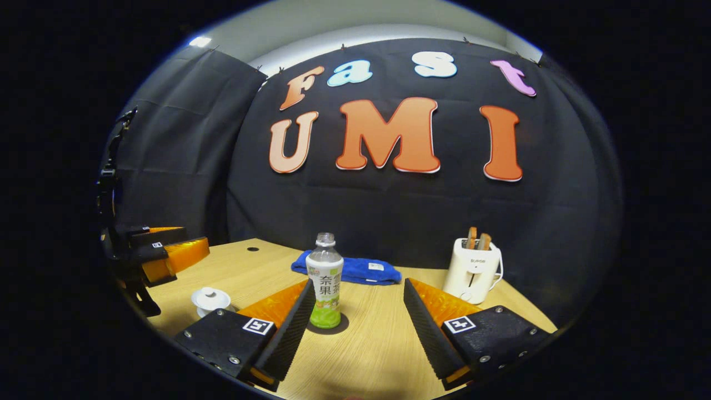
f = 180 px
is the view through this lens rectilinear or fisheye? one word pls Fisheye
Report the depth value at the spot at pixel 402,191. Roughly 551 mm.
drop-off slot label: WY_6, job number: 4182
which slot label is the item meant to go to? The item should go to slot WY_6.
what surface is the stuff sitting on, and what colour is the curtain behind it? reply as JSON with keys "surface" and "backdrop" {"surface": "light wooden table", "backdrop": "black"}
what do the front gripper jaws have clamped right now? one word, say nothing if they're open Nothing
